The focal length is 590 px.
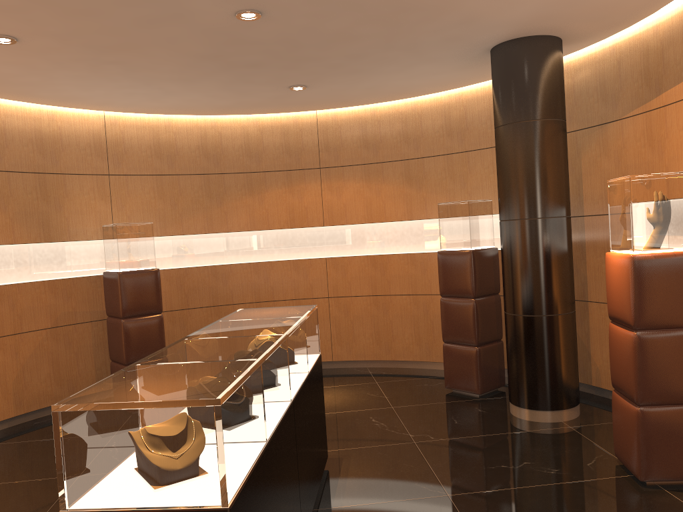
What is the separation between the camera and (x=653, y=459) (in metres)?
3.77

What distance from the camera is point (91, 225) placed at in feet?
22.0

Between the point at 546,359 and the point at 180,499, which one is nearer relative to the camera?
the point at 180,499

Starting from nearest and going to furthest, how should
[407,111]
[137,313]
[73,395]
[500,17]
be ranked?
[73,395], [500,17], [137,313], [407,111]

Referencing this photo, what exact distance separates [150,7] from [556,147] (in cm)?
338

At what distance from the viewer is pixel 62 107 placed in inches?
252

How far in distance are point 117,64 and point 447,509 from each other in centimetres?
433

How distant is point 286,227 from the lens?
7.61 meters

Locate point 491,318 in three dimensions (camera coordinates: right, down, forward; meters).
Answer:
(1.54, 0.64, 6.06)

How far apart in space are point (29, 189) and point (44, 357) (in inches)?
70.3

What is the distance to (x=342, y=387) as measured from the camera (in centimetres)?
675

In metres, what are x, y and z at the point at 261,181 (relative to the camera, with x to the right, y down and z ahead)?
(-1.02, -0.96, 7.57)

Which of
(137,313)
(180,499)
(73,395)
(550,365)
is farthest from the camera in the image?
(137,313)

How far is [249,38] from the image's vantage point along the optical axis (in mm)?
4603

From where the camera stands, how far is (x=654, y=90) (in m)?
4.82

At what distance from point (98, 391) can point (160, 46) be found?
331 cm

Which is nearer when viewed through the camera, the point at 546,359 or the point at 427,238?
the point at 546,359

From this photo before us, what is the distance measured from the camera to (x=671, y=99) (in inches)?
182

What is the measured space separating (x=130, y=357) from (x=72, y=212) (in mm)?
1784

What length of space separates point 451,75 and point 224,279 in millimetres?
3669

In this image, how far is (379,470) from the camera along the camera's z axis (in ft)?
14.2

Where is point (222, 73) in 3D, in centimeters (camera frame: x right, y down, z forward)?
(-111, -170, 553)

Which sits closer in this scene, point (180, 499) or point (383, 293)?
point (180, 499)
